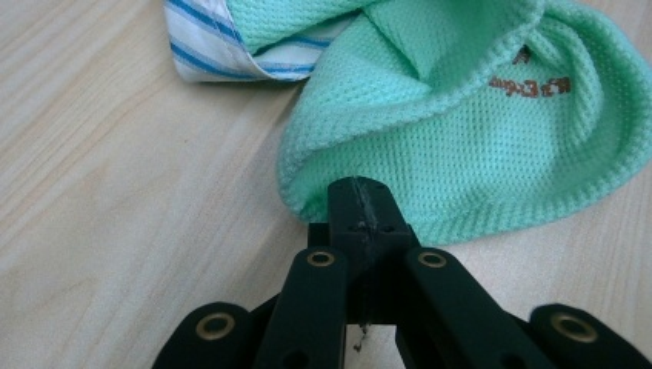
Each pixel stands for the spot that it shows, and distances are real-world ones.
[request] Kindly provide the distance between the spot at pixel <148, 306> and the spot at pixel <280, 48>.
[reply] ~10.0 centimeters
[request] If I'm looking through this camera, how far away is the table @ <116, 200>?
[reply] ~11.1 centimeters
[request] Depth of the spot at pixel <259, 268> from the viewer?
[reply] ~10.8 centimeters
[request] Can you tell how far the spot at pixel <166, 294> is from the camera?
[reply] ~10.4 centimeters
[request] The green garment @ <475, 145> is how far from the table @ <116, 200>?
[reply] ~11.9 centimeters
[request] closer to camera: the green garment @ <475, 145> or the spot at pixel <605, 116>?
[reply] the green garment @ <475, 145>
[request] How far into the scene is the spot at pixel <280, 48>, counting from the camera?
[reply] ~12.6 centimeters
